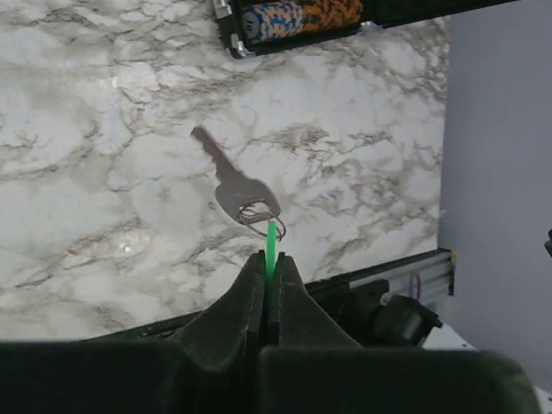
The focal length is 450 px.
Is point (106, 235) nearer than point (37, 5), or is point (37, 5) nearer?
point (37, 5)

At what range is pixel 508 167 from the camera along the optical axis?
2.507 feet

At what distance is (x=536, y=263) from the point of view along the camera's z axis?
746 mm

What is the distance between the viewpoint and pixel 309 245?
2.061ft

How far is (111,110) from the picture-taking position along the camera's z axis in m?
0.44

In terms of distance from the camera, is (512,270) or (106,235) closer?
(106,235)

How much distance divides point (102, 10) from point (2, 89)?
115 millimetres

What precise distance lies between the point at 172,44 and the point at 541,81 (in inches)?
23.34

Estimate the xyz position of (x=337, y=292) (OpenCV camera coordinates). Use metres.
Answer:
(0.093, 0.128, 0.669)

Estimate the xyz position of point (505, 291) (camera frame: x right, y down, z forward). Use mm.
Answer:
(417, 152, 792)

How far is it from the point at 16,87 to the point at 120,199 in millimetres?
134

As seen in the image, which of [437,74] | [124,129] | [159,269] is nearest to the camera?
[124,129]

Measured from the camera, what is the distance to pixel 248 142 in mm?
544

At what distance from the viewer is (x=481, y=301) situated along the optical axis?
82.9 cm

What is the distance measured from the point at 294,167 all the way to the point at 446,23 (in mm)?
423

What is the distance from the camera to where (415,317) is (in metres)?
0.57

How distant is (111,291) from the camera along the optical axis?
0.46 meters
